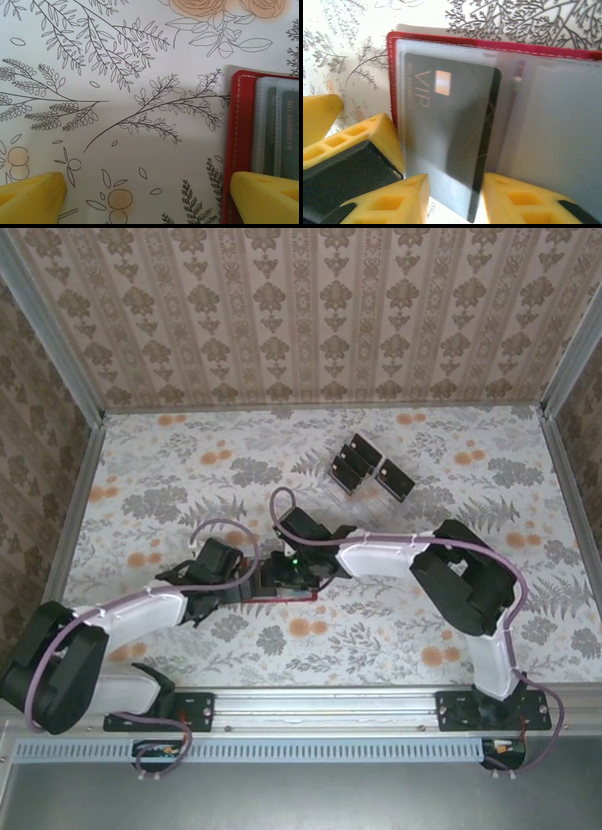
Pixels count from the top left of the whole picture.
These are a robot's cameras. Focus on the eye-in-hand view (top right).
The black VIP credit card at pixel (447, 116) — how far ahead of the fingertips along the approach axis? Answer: 11 millimetres
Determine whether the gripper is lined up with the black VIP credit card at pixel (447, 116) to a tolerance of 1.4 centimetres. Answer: no
